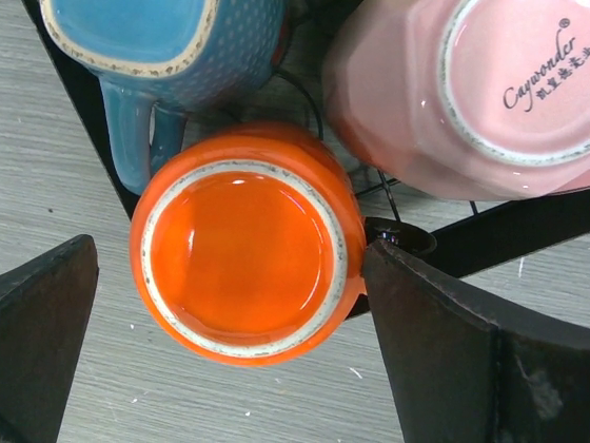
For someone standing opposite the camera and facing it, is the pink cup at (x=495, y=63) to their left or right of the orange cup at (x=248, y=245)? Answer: left
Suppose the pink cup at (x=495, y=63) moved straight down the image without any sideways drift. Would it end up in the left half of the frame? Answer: no
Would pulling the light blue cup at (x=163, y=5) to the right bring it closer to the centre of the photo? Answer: yes
